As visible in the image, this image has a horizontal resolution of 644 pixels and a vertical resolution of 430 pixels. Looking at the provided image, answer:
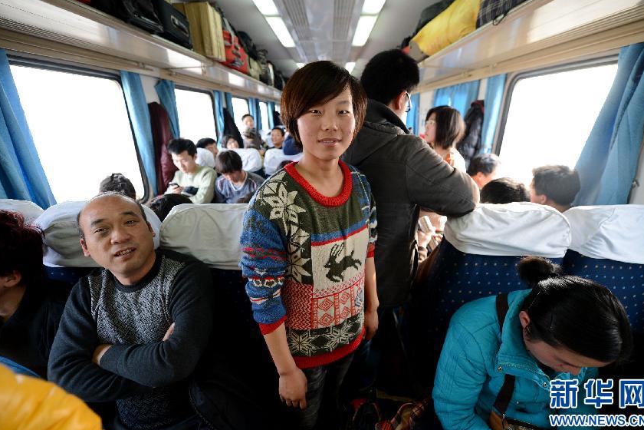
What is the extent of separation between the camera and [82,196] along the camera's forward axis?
11.1 feet

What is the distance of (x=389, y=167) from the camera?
4.12 feet

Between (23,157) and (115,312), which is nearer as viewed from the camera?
(115,312)

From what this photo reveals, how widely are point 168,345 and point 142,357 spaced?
0.38 feet

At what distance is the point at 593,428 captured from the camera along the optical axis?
3.90 feet

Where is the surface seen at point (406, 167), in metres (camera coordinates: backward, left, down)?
(-1.21, -0.40, -0.22)

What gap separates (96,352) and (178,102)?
19.4 ft

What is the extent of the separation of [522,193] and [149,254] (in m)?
2.37

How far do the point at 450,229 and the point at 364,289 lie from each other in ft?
1.89

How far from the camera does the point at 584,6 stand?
162 centimetres

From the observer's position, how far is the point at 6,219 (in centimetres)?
136

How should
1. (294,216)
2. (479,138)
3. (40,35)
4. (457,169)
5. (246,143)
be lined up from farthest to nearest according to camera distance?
(246,143) > (479,138) > (40,35) > (457,169) > (294,216)

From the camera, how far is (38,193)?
7.69 feet

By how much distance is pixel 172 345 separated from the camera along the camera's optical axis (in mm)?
1073

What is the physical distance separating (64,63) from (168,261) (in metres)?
3.18

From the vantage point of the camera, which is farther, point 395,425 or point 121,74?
point 121,74

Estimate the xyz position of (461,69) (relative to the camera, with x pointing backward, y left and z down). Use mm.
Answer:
(-4543, -2499, -2607)

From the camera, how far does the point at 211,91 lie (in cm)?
689

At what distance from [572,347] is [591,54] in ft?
10.2

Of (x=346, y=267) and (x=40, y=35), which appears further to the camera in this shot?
(x=40, y=35)

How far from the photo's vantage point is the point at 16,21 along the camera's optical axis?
1863mm

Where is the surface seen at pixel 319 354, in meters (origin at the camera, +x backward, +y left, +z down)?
(-1.15, 0.01, 0.62)

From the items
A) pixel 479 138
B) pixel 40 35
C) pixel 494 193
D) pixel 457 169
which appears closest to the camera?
pixel 457 169
